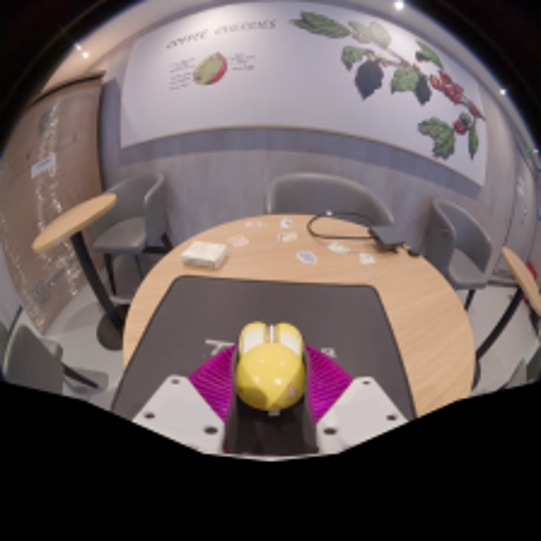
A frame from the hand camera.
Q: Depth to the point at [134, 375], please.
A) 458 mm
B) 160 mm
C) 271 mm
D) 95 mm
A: B
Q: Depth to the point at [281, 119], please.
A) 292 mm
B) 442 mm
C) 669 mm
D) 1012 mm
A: D
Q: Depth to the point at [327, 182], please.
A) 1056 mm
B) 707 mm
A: A
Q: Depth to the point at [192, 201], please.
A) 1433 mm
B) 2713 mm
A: A
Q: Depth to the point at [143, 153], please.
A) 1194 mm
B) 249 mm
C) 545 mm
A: A
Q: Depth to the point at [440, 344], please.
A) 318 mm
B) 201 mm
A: B
